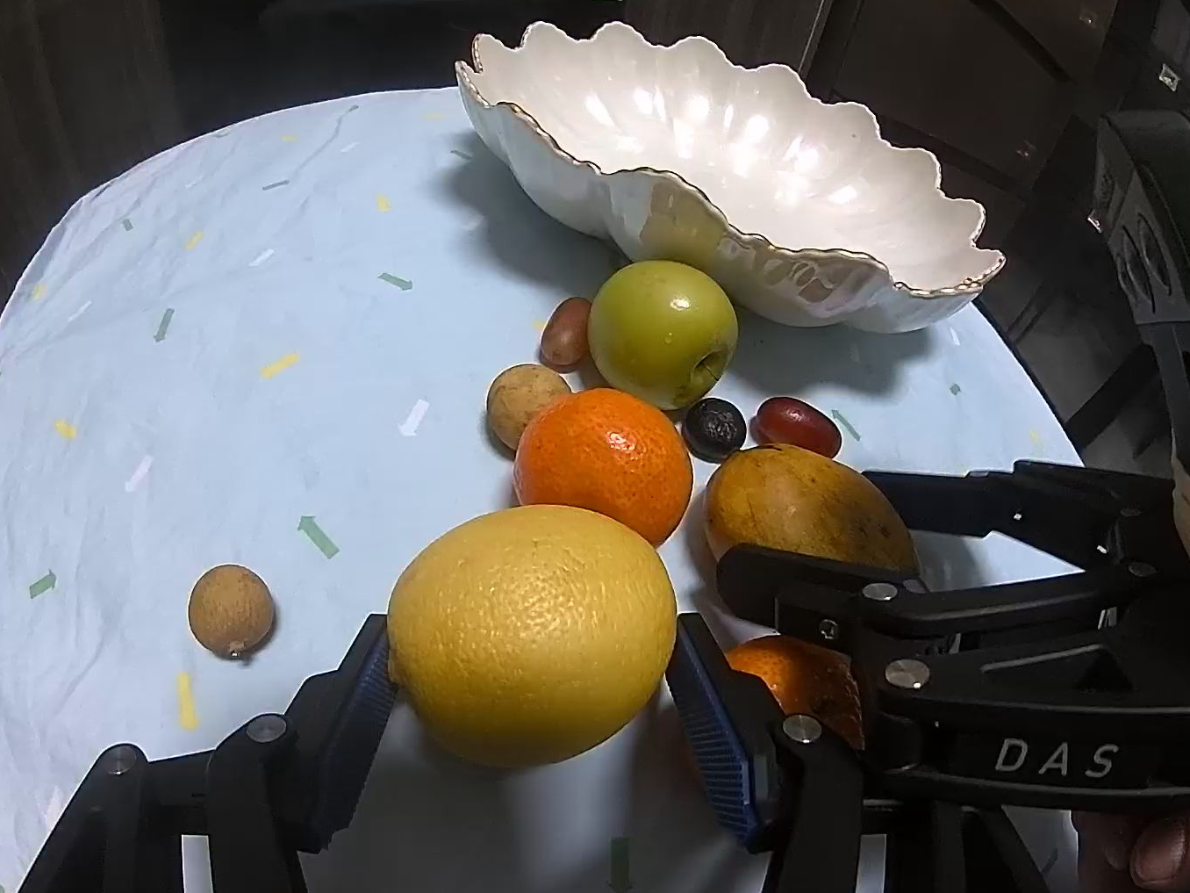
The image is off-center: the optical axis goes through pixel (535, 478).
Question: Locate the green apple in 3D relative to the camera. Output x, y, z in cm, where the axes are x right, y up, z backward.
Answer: (3.8, 4.6, -14.8)

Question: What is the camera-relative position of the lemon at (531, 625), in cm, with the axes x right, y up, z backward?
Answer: (0.0, -2.3, -8.7)

